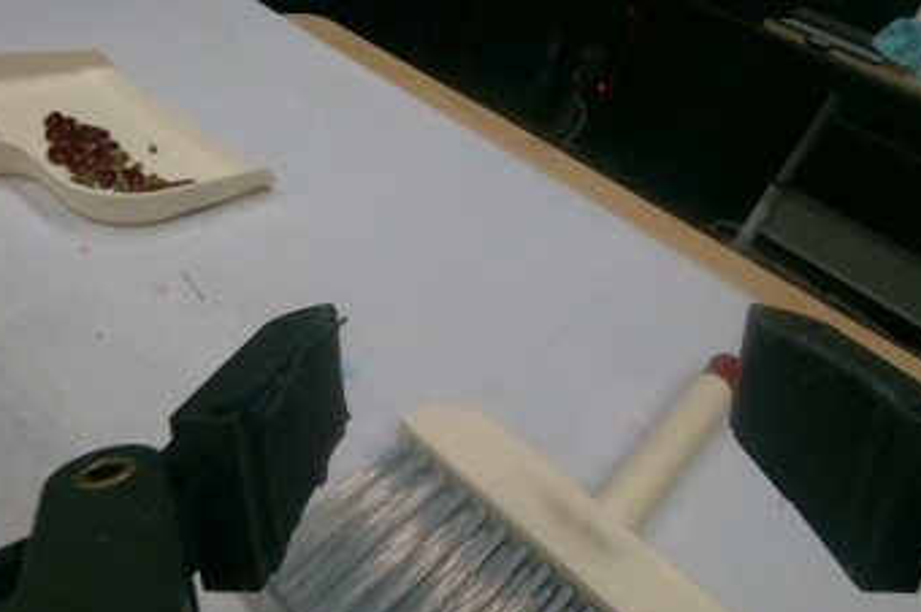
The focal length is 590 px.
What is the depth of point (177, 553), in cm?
5.3
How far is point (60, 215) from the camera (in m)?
0.29
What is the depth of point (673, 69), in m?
1.76
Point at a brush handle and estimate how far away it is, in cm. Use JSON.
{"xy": [646, 472], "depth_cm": 23.8}
